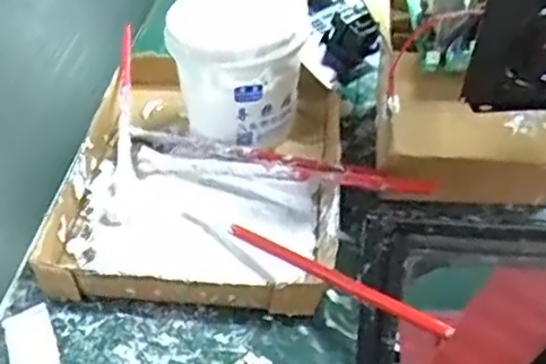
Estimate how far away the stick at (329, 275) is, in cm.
49.0
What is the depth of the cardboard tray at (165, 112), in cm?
61.5
